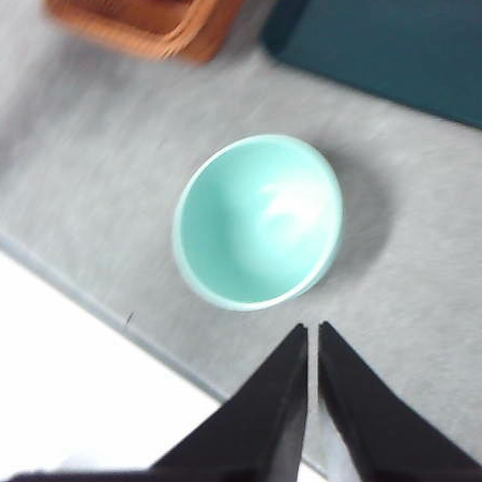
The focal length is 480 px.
whats the distance to the teal bowl at 257,222 from the gripper fingers Answer: 26.1 cm
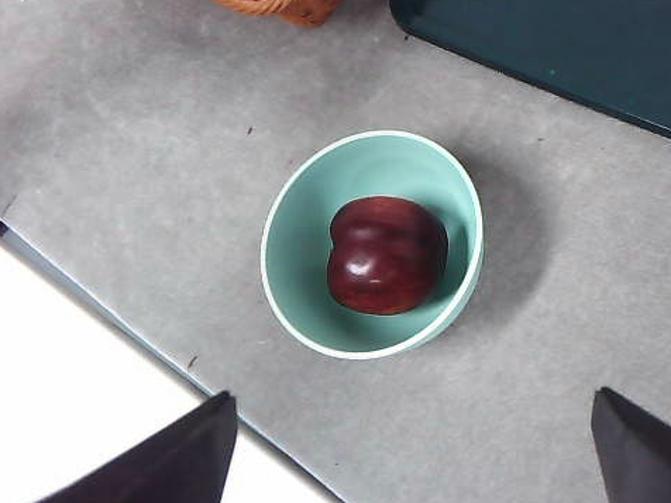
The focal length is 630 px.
whats the distance to the plum at 385,254 from the gripper fingers Answer: 19.2 cm
